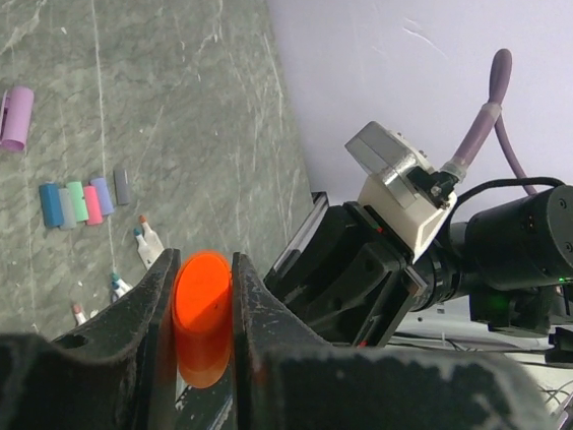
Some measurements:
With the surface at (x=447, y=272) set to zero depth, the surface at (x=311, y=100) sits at four hundred seventy-two millimetres.
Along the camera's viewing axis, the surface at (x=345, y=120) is seven hundred eighty-nine millimetres out.
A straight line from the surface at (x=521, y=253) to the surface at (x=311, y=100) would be five hundred sixty-three millimetres long.
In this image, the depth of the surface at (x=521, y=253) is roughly two hundred eighty-five millimetres.
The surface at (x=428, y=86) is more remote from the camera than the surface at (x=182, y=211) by two hundred seventy-seven millimetres.
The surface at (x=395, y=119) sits seven hundred sixty-three millimetres from the camera.
